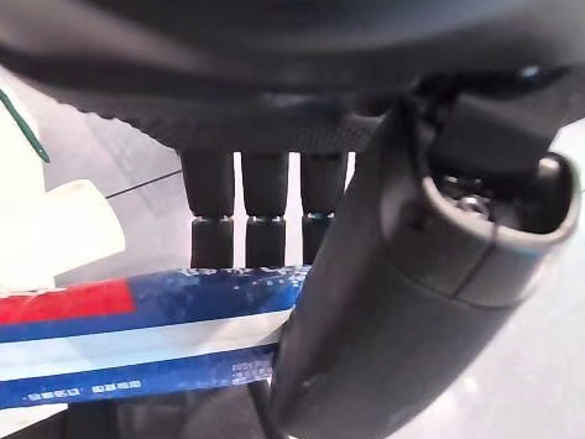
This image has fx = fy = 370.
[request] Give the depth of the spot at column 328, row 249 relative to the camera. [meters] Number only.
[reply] 0.070
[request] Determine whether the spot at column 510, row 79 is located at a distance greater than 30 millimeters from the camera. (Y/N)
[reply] Y
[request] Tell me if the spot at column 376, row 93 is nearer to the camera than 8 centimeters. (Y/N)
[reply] Y
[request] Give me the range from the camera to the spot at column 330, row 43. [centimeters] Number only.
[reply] 5.2
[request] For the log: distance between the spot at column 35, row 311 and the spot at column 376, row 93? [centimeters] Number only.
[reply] 10.0
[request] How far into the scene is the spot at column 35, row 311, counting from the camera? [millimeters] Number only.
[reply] 97
